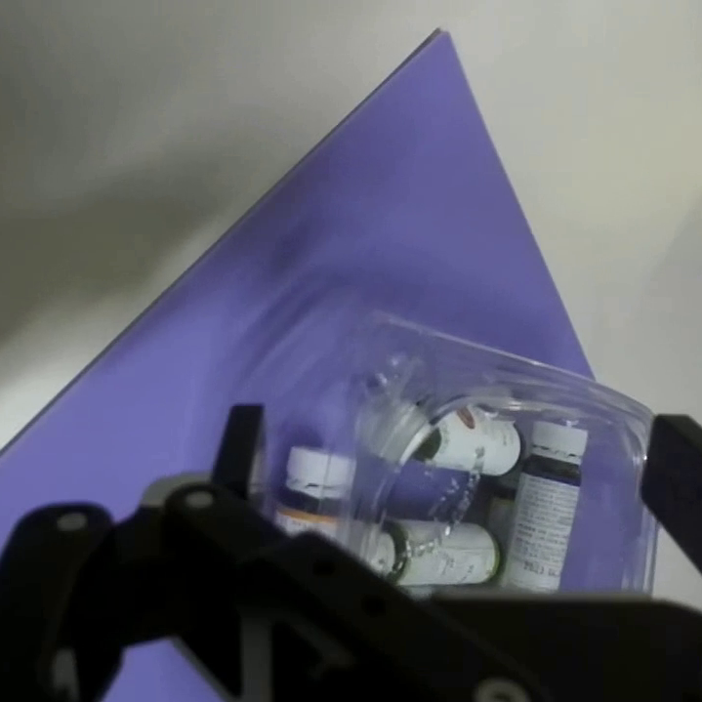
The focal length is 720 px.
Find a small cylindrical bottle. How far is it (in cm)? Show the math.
Location: (315, 491)
Edges: (284, 486), (345, 503)
Size in pixels = sqrt((345 - 284)**2 + (503 - 486)**2) = 63 px
Real size ~ 2.2 cm
Distance = focal length * real size / size in pixels = 720 * 2.2 / 63 = 25.1 cm
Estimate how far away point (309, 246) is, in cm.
25.2
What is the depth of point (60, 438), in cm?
20.2
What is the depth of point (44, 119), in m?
0.192
